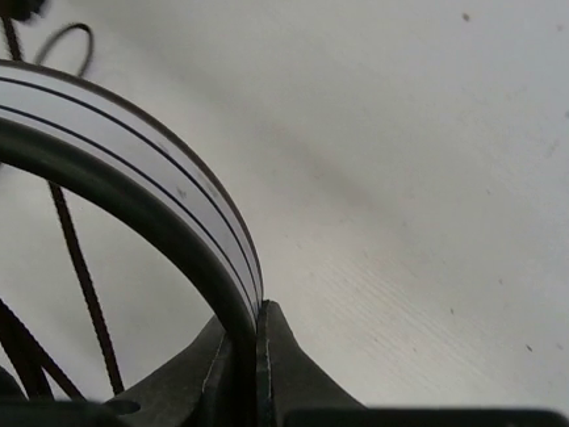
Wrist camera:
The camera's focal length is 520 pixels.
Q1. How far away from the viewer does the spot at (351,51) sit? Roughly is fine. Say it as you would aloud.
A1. four hundred twenty-five millimetres

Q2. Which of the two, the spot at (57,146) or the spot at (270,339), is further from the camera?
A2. the spot at (270,339)

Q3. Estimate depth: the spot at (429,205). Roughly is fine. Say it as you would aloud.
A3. three hundred ninety-three millimetres

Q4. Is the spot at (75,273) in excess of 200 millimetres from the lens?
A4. yes

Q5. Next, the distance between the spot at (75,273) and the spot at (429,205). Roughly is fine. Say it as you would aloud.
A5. two hundred seventy-nine millimetres

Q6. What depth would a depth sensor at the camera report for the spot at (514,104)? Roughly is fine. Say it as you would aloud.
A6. four hundred seven millimetres

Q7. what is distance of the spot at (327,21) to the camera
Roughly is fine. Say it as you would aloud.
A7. four hundred thirty-two millimetres

